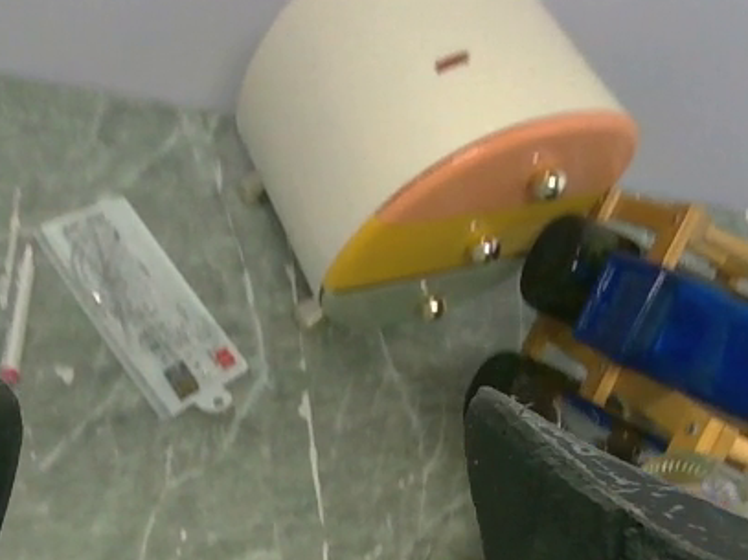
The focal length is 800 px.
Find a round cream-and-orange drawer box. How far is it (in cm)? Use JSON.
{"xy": [438, 131], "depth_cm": 45.8}
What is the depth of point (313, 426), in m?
0.594
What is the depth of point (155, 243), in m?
0.624
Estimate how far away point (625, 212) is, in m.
0.561
